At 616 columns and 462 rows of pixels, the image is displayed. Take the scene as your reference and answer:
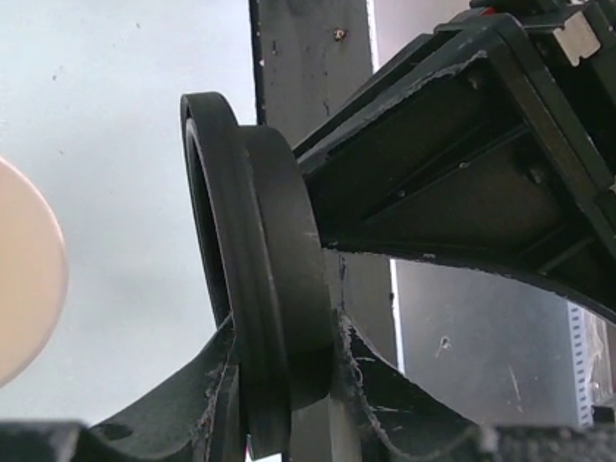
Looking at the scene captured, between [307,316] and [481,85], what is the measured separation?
0.247ft

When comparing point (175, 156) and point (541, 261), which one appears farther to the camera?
point (175, 156)

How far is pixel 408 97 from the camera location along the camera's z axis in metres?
0.148

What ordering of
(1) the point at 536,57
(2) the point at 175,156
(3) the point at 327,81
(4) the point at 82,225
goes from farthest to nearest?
1. (3) the point at 327,81
2. (2) the point at 175,156
3. (4) the point at 82,225
4. (1) the point at 536,57

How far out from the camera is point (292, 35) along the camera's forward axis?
1.392 feet

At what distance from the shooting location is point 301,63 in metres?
0.427

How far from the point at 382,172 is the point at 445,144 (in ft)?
0.058

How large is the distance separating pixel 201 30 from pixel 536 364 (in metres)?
0.490

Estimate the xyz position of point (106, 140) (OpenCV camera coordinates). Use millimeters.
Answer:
(-112, -50, 317)

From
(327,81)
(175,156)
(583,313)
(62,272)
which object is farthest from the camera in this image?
(583,313)

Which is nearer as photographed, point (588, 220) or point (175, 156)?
point (588, 220)

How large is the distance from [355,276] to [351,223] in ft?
0.917

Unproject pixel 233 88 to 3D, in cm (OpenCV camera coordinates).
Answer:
(-4.9, -9.4, 38.5)

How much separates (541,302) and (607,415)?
20.0 centimetres

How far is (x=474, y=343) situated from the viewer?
0.541 metres

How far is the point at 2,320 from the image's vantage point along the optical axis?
0.725 ft

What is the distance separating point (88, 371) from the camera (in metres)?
0.293

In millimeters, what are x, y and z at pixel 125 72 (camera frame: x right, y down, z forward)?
(-105, -91, 331)

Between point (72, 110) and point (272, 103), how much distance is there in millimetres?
142

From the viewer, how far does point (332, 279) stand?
417 millimetres

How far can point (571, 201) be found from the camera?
0.480 feet

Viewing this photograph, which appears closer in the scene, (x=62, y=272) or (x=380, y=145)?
(x=380, y=145)

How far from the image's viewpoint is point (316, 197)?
6.24 inches
